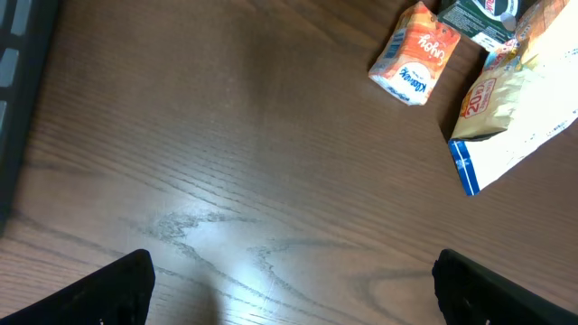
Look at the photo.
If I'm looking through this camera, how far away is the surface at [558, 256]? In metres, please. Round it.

Estimated at 0.34 m.

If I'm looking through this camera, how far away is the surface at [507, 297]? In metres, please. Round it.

Estimated at 0.06 m.

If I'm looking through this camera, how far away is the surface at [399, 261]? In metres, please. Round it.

Estimated at 0.31 m.

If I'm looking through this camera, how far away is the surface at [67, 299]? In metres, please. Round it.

Estimated at 0.06 m.

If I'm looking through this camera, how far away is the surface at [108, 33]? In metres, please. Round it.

Estimated at 0.24 m.

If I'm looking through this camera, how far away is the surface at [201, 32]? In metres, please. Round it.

Estimated at 0.25 m.

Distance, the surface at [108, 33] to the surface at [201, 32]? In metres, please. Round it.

About 0.08 m, straight-line.

